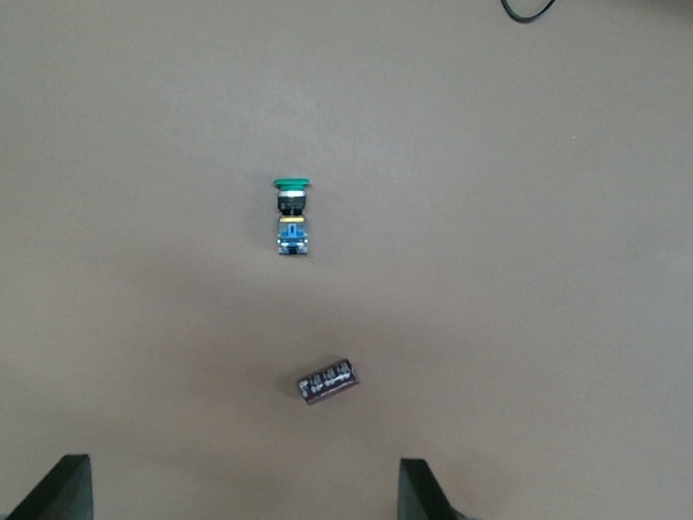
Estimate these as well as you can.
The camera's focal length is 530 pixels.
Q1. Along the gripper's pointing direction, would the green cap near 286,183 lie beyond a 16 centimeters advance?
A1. Yes

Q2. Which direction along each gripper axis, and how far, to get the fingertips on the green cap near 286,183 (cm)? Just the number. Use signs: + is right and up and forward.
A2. [1.6, 11.5, 39.0]

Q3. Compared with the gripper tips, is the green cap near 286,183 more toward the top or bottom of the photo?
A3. Top

